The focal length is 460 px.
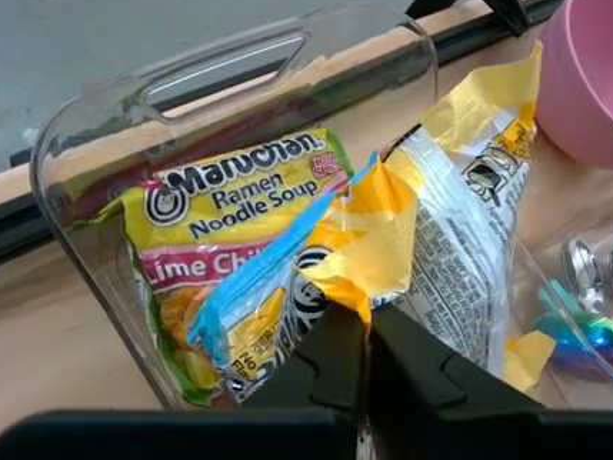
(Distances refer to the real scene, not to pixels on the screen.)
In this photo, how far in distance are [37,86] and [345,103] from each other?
3.411 ft

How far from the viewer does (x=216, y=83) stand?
18.9 centimetres

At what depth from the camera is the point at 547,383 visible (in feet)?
0.977

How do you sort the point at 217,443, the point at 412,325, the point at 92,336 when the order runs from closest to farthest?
the point at 217,443, the point at 412,325, the point at 92,336

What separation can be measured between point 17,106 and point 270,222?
1081mm

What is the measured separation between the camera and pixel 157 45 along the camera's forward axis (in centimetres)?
120.0

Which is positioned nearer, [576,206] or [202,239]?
[202,239]

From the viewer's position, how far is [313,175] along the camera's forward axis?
23.8 centimetres

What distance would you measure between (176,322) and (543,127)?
0.301m

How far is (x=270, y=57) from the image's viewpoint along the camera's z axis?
0.195 meters

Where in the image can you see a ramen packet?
(427, 240)

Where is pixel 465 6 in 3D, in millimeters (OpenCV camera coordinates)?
(126, -178, 363)

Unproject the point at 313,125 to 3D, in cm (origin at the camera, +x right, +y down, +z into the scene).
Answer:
(0.4, -6.3, 27.8)

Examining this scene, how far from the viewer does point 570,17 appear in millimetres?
338

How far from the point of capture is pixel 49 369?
0.211 meters

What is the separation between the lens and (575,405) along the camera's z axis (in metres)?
0.299

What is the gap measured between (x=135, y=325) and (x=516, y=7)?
35.4 cm

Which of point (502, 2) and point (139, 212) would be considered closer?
point (139, 212)
